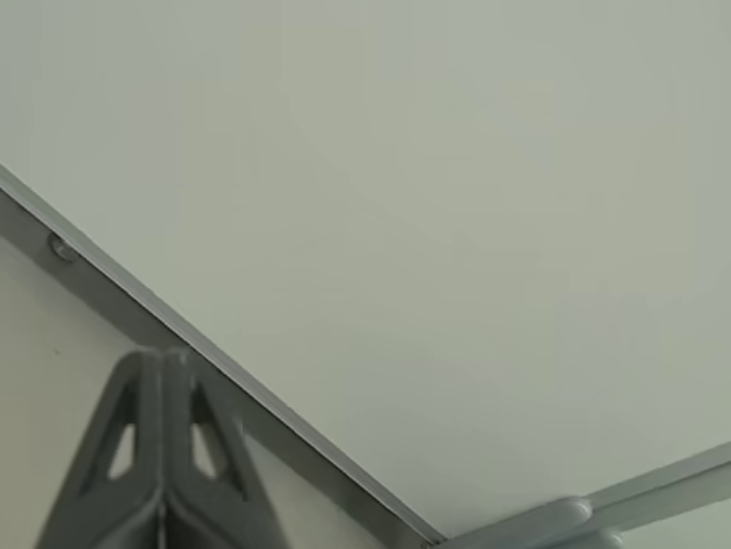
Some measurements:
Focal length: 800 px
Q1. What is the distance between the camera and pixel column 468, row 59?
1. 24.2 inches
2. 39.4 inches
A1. 1.

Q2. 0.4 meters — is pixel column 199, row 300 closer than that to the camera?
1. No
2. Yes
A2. 1.

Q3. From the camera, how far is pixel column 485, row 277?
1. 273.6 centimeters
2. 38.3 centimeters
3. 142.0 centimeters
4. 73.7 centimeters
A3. 4.

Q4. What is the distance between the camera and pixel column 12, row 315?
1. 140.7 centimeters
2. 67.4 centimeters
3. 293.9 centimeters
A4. 2.

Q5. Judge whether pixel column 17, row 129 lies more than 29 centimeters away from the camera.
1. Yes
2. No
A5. 1.

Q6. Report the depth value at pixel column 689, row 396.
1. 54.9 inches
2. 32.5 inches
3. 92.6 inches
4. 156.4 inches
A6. 2.

